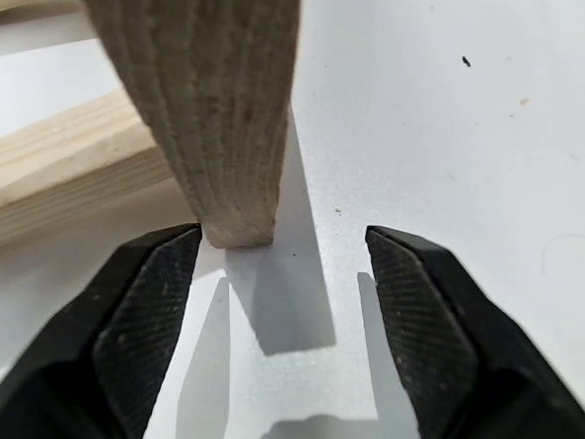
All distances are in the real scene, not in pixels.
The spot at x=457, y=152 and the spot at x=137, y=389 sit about 5.5 in from each other.
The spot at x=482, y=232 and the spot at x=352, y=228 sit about 1.9 in from each other.
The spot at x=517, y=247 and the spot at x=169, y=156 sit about 4.9 in from each other.
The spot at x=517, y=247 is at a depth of 4.5 in.
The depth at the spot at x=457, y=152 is 5.2 in.
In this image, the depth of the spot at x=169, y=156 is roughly 2.4 in.
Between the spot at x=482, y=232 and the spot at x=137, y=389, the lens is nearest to the spot at x=137, y=389.
